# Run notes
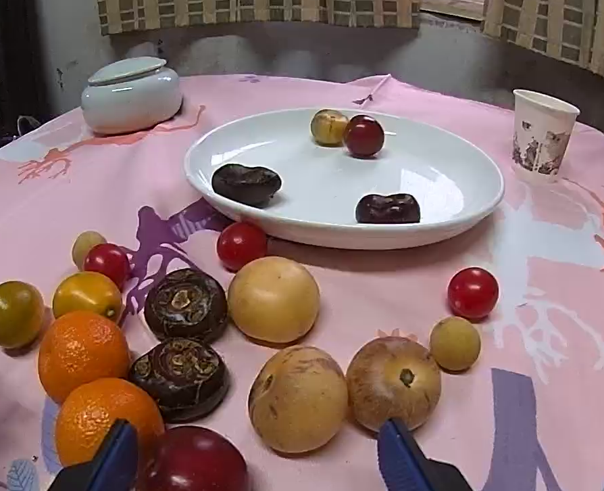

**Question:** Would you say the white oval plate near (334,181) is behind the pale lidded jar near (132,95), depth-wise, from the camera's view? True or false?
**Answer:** false

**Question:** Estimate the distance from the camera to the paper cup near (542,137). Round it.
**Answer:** 14 in

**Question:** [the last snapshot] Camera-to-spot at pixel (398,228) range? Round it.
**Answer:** 9 in

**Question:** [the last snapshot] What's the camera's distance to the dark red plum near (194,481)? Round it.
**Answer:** 4 in

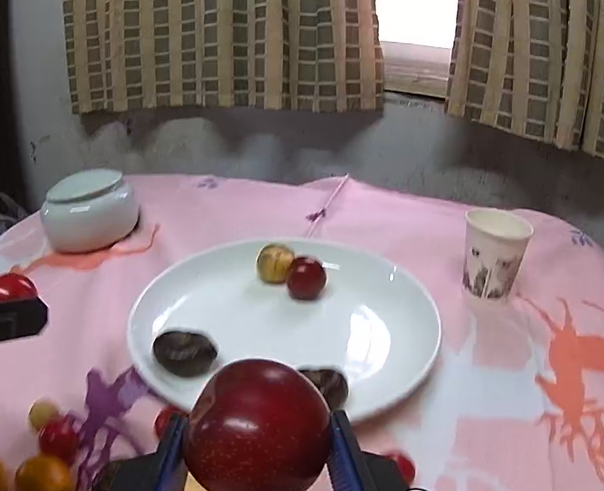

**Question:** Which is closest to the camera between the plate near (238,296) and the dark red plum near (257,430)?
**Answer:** the dark red plum

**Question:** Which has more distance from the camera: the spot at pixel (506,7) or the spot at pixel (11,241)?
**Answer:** the spot at pixel (506,7)

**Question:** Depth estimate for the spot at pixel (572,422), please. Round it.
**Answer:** 10 in

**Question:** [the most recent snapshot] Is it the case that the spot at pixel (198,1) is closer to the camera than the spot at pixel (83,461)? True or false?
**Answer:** false

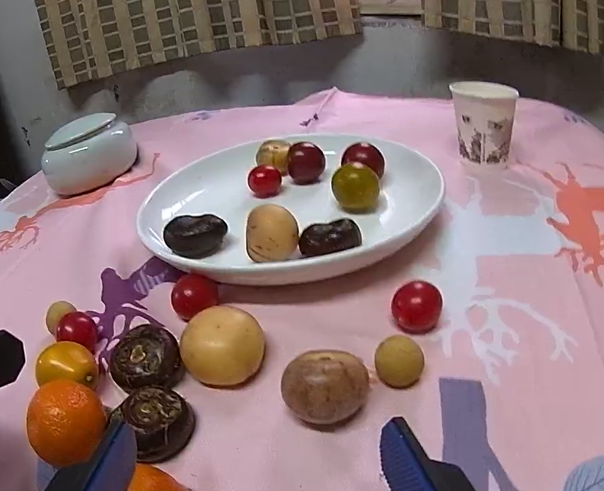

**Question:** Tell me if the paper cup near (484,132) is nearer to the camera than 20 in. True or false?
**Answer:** true

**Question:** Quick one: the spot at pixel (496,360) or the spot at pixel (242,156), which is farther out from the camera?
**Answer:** the spot at pixel (242,156)

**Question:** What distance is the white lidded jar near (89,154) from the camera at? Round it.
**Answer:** 19 in

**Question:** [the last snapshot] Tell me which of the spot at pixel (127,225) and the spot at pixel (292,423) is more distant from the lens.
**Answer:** the spot at pixel (127,225)

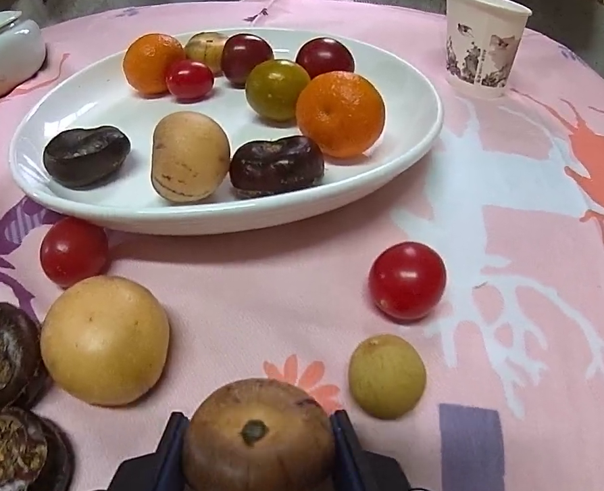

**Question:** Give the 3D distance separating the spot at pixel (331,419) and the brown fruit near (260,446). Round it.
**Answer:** 1 in

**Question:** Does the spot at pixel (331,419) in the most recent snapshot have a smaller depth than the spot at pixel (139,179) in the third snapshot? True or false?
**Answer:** true

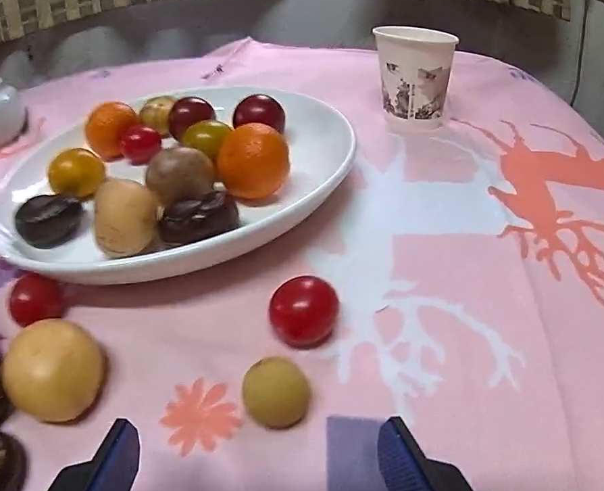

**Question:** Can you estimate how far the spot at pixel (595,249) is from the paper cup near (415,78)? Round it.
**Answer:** 7 in

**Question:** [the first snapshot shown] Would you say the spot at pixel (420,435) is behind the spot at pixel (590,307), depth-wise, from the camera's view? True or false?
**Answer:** false

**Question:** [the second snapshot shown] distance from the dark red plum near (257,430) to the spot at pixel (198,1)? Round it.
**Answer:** 43 in

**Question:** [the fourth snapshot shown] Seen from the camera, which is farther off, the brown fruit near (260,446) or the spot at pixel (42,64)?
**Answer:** the spot at pixel (42,64)

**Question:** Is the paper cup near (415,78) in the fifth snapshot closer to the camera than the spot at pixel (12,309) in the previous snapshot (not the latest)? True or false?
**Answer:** false

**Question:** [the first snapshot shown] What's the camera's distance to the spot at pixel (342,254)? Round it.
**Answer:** 10 in

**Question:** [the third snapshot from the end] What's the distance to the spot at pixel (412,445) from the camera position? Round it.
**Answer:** 4 in

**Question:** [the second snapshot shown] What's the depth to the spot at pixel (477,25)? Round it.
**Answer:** 30 in

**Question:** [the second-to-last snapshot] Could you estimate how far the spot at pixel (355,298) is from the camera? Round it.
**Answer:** 6 in

